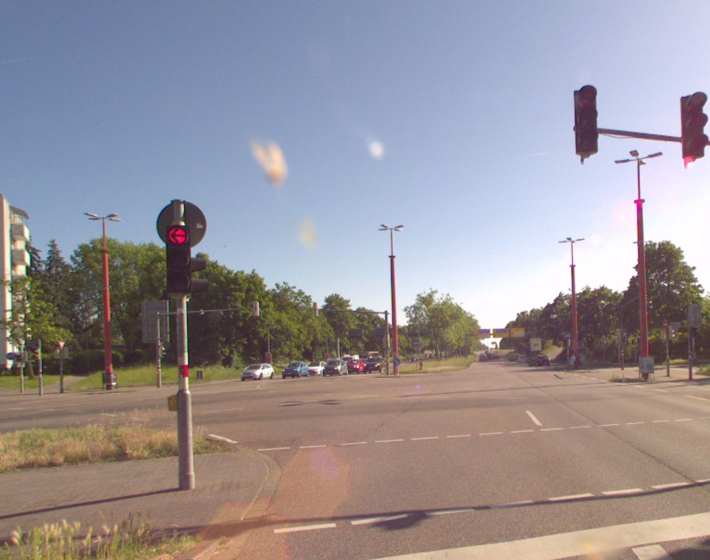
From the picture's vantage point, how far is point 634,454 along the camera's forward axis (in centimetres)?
769

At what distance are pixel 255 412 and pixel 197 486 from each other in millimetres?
9851

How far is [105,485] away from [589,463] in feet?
21.0

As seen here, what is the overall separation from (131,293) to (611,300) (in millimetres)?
63892

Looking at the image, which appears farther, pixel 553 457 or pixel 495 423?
pixel 495 423

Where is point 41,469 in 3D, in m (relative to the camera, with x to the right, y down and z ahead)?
(-4.75, 2.97, 9.52)

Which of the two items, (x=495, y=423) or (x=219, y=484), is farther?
(x=495, y=423)

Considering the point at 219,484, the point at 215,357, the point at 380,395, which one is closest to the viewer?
the point at 219,484

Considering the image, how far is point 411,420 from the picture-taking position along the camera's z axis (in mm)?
13243

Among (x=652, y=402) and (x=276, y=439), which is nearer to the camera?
(x=276, y=439)

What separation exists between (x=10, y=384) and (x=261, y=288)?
1041 inches

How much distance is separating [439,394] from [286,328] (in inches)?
2373

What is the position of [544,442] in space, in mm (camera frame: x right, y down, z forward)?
(3342, 2803, 9165)

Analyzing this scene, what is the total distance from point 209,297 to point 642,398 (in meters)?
56.9

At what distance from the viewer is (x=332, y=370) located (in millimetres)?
51293

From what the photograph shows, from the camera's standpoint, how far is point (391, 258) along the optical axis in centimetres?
4909

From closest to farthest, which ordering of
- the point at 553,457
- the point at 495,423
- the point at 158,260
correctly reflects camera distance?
1. the point at 553,457
2. the point at 495,423
3. the point at 158,260

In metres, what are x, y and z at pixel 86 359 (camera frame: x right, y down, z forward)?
(-26.97, 8.60, 64.13)

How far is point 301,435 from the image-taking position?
1166 cm

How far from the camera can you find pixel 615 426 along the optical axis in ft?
35.2

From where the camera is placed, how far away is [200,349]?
219 feet

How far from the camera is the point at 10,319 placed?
55587 mm

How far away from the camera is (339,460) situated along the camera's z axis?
8.55 metres
